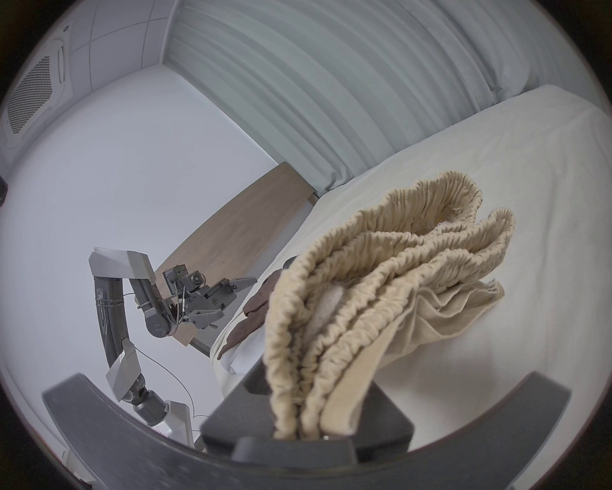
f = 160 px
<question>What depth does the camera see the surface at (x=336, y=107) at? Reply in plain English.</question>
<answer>The camera is separated from the surface at (x=336, y=107) by 86.9 cm.</answer>
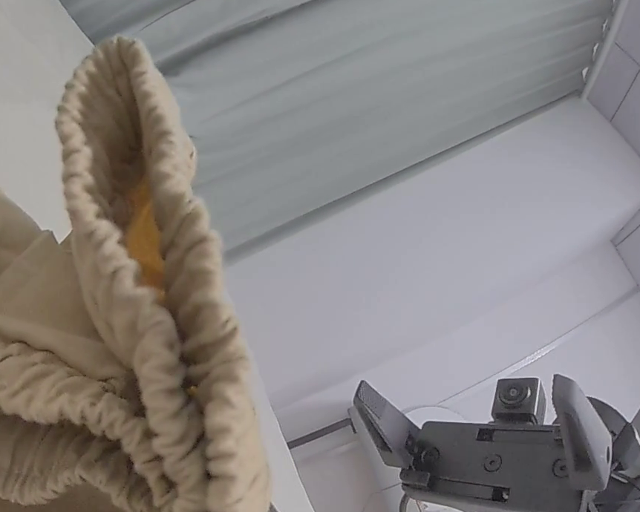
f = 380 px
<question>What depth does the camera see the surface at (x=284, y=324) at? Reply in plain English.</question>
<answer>The camera is separated from the surface at (x=284, y=324) by 207.4 cm.</answer>
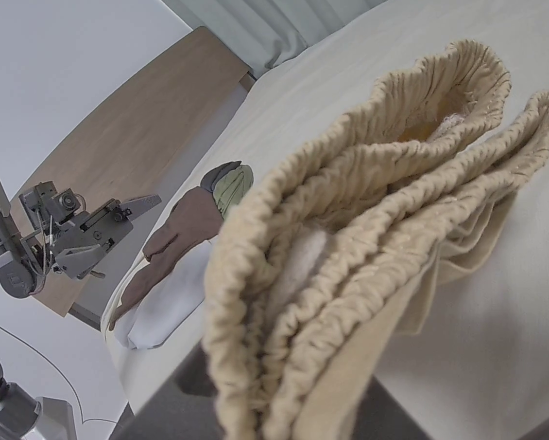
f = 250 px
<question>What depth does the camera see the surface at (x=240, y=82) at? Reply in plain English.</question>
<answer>The camera is separated from the surface at (x=240, y=82) by 128.3 cm.</answer>
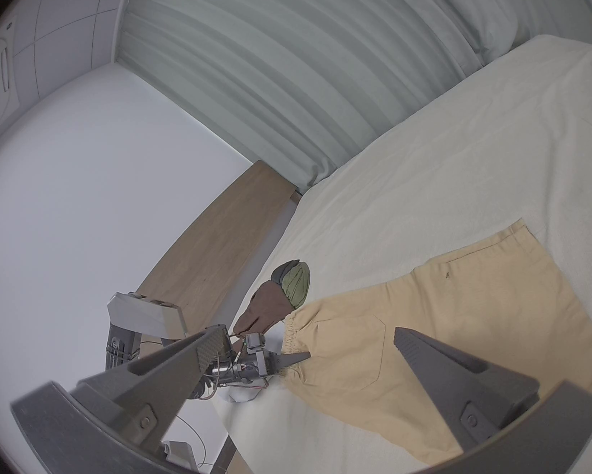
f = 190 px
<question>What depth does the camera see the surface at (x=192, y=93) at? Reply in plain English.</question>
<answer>The camera is separated from the surface at (x=192, y=93) by 112.0 cm.</answer>
